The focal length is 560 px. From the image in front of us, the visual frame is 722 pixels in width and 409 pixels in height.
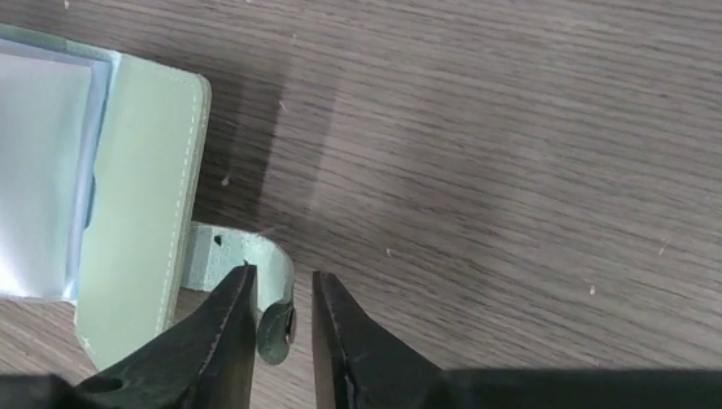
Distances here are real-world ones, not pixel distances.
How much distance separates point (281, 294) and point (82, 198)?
0.264ft

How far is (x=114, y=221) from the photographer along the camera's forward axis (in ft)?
0.56

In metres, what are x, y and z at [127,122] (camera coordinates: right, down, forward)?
(-0.072, -0.025, 0.166)

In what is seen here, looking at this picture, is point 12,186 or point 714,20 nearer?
point 714,20

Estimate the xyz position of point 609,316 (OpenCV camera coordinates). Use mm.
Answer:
(66, 30, 158)

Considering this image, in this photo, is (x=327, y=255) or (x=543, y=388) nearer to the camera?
(x=543, y=388)

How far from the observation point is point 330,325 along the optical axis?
10.7 cm

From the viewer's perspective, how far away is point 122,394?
0.212 feet

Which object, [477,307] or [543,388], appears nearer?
[543,388]

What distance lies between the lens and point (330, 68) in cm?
17.3

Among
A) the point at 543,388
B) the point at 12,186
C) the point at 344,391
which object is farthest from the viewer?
the point at 12,186

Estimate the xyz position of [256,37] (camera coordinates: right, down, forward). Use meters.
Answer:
(-0.034, -0.054, 0.180)

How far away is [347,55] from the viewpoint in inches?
6.74

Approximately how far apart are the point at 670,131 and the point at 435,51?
62 millimetres

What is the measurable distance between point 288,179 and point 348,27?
0.165ft

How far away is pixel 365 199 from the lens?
17.5 centimetres

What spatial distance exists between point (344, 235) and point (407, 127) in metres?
0.04

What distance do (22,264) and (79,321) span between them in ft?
0.09

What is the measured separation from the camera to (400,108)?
0.552 ft

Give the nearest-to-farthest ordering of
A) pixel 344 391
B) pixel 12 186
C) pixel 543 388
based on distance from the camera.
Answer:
pixel 543 388 < pixel 344 391 < pixel 12 186

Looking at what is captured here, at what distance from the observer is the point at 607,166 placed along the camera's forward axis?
0.505 feet

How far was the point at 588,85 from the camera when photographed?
153 mm

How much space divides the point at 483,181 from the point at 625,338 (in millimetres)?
56
